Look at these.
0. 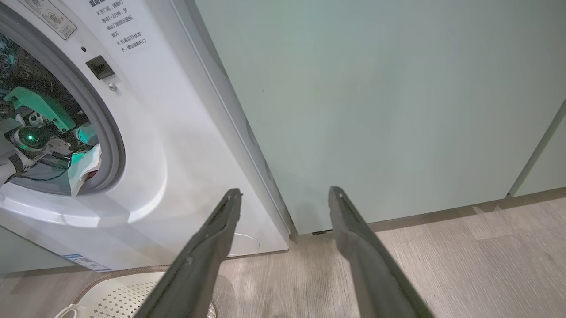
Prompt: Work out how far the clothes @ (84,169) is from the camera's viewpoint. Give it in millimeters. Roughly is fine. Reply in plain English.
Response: The scene depth at the clothes @ (84,169) is 330 millimeters.

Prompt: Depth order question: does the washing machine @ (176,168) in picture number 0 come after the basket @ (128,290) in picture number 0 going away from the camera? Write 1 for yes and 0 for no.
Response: 0

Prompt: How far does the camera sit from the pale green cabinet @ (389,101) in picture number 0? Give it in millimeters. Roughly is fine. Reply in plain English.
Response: From where the picture was taken, the pale green cabinet @ (389,101) in picture number 0 is about 251 millimeters away.

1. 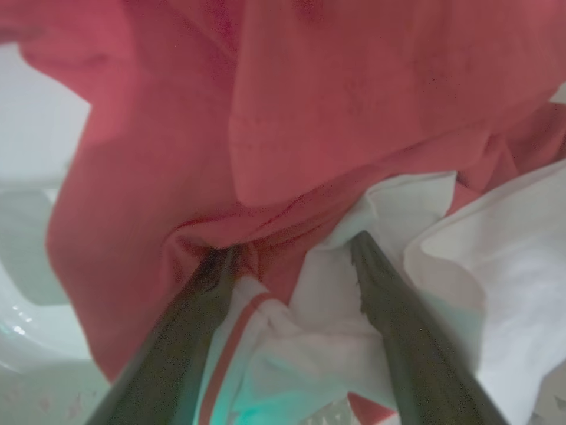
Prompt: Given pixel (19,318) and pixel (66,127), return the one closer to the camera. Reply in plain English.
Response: For pixel (19,318) versus pixel (66,127), closer to the camera is pixel (66,127).

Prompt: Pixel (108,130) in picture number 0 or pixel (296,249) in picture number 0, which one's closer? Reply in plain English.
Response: Of pixel (296,249) in picture number 0 and pixel (108,130) in picture number 0, the lower depth value goes to pixel (108,130) in picture number 0.

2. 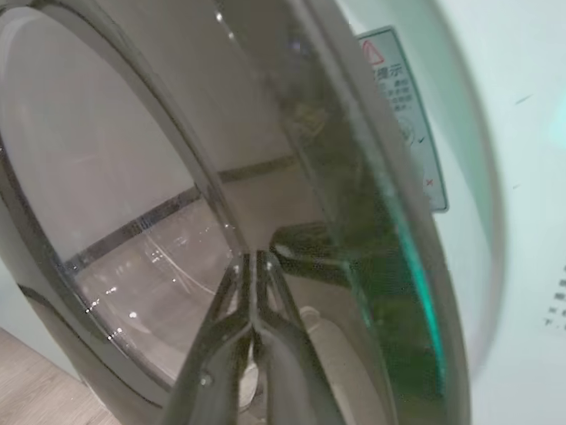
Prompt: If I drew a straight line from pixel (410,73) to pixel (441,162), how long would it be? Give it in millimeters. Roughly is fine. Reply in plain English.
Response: The distance of pixel (410,73) from pixel (441,162) is about 38 millimeters.

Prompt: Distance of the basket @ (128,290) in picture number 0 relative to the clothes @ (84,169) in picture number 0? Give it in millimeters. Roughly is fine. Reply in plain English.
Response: The straight-line distance between the clothes @ (84,169) in picture number 0 and the basket @ (128,290) in picture number 0 is 312 millimeters.

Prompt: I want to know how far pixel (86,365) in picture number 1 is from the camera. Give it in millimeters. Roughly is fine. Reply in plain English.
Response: The camera sees pixel (86,365) in picture number 1 at a depth of 133 millimeters.

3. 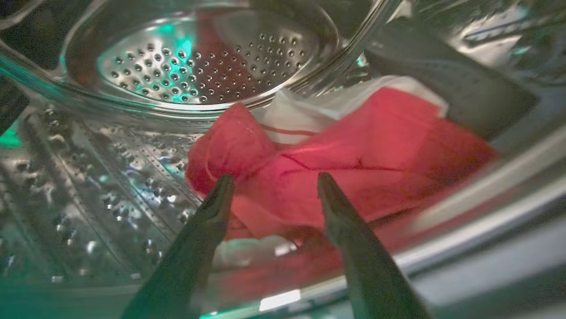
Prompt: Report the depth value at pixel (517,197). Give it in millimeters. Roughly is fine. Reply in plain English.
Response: Pixel (517,197) appears at a camera distance of 88 millimeters.

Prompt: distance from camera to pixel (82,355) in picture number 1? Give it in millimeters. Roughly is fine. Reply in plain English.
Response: Seen from the camera, pixel (82,355) in picture number 1 lies at a depth of 133 millimeters.

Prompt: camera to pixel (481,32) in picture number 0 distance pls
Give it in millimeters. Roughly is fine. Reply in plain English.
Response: From where the picture was taken, pixel (481,32) in picture number 0 is about 201 millimeters away.

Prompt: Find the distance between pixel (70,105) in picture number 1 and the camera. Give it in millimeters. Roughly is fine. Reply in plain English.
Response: From where the picture was taken, pixel (70,105) in picture number 1 is about 92 millimeters away.

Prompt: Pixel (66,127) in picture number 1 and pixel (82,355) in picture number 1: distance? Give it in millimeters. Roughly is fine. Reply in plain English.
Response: Pixel (82,355) in picture number 1 lies at a distance from pixel (66,127) in picture number 1 of about 101 millimeters.

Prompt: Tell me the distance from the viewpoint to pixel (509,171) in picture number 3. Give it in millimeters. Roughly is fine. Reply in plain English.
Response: The z-distance from the camera to pixel (509,171) in picture number 3 is 95 millimeters.

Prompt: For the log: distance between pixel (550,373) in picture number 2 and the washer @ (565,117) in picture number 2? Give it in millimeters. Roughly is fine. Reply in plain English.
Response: The distance separating pixel (550,373) in picture number 2 and the washer @ (565,117) in picture number 2 is roughly 109 millimeters.

